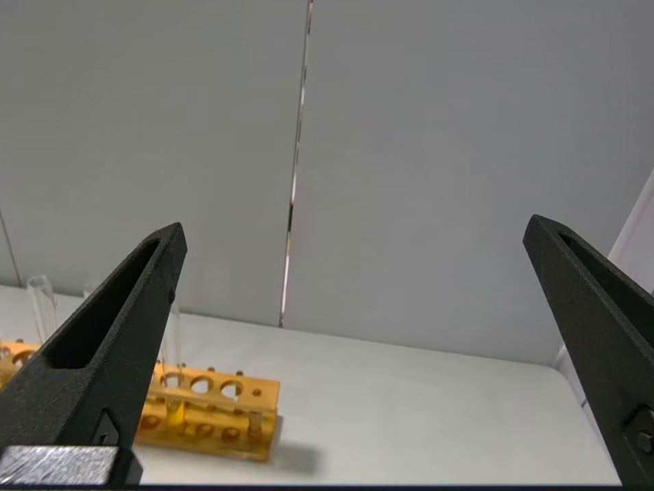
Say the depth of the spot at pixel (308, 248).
57.9 cm

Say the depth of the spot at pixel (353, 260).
58.3 cm

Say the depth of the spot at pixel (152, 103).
50.2 cm

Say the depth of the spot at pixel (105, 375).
7.8 cm

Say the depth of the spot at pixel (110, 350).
8.0 cm

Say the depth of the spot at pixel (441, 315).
61.7 cm

